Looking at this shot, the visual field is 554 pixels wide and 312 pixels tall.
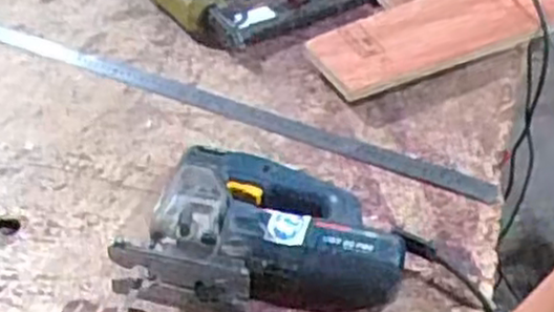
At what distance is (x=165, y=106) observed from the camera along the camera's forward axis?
3.039ft

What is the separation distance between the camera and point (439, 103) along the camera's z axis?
3.000ft

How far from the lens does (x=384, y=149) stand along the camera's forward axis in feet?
2.822

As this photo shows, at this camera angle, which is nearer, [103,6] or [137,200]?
[137,200]

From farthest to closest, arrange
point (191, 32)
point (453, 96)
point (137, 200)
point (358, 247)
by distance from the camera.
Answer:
point (191, 32) → point (453, 96) → point (137, 200) → point (358, 247)

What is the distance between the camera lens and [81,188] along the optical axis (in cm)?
83.5

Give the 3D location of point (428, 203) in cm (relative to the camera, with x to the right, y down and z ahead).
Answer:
(15.6, 4.9, 81.5)

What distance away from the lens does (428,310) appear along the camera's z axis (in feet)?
2.359

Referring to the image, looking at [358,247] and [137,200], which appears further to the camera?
[137,200]

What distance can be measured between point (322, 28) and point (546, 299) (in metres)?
0.645

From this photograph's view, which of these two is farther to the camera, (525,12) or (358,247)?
(525,12)

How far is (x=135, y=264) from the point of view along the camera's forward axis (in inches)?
26.90

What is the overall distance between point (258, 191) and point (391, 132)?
18.9 centimetres

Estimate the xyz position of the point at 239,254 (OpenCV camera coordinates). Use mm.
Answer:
(-33, 88, 691)

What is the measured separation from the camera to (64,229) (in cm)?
79.3

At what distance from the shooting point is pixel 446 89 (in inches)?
36.54

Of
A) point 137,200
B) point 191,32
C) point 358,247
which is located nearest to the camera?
point 358,247

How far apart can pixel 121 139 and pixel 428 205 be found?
34.8 centimetres

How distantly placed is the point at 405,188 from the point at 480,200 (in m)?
0.076

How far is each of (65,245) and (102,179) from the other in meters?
0.095

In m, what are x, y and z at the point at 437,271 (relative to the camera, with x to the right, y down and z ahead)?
(0.150, 0.109, 0.740)

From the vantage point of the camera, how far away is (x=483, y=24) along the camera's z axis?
0.954m

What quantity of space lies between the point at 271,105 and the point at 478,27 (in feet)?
0.867
